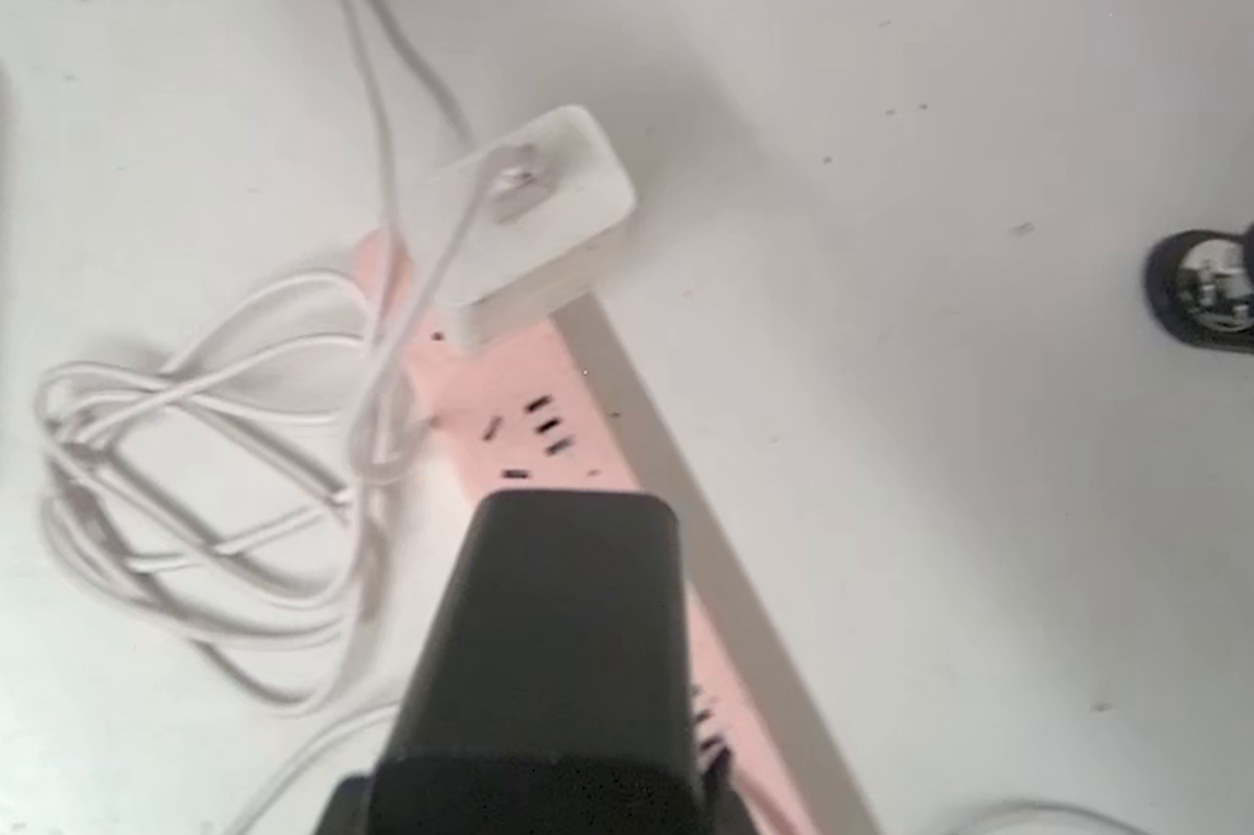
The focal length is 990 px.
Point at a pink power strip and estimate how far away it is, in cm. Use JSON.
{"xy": [523, 424], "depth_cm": 28.1}
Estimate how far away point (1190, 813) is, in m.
0.297
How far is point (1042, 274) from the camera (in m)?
0.332
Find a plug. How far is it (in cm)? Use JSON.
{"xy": [533, 261], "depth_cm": 23.3}
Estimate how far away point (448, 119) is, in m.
0.329
